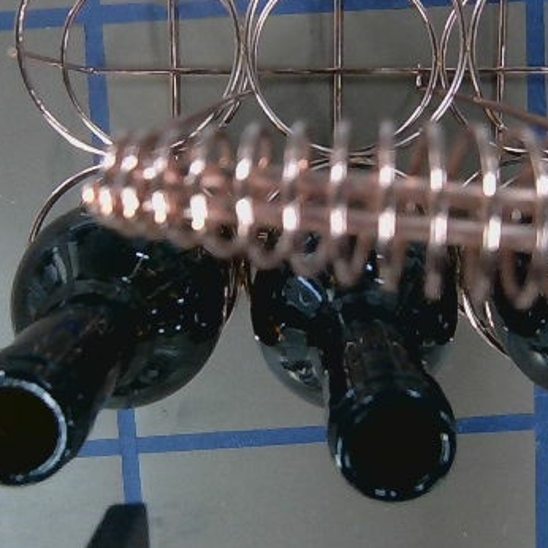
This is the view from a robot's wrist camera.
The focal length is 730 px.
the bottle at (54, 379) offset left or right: 65 mm left
